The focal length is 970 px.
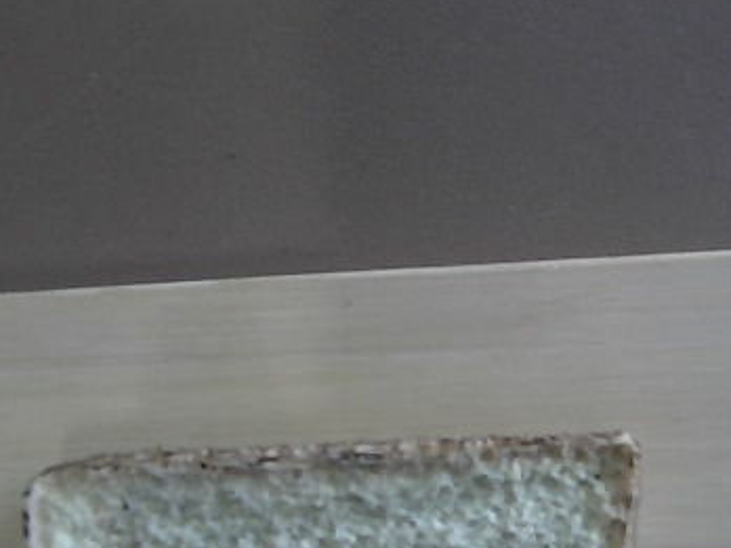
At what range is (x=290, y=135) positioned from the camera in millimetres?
213

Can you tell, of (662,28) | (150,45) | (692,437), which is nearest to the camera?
(692,437)

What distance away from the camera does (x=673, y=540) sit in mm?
173

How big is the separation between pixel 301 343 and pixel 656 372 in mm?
69

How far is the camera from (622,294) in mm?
181

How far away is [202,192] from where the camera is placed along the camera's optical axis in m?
0.216

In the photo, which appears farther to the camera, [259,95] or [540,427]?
[259,95]

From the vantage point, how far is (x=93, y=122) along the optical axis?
223 millimetres

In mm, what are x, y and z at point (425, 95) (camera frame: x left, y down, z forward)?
(-13, -38, 207)

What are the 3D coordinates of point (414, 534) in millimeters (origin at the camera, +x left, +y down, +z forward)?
(-9, 46, 171)

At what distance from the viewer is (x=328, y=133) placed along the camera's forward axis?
21.1 cm

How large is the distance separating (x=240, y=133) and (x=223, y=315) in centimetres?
4.2

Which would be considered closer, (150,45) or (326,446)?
(326,446)

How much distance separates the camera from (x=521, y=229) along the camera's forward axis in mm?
200

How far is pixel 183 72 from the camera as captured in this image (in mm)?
219

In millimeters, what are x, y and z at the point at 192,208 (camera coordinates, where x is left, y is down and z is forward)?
(37, -14, 216)

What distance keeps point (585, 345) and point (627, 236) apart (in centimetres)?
2.8

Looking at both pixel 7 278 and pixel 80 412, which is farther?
pixel 7 278

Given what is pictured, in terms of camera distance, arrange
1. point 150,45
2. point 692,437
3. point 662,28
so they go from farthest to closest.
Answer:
point 150,45 → point 662,28 → point 692,437

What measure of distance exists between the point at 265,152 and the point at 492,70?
0.051 m

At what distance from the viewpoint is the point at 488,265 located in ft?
0.619

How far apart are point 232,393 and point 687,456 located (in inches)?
3.50

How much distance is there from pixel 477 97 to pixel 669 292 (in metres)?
0.058
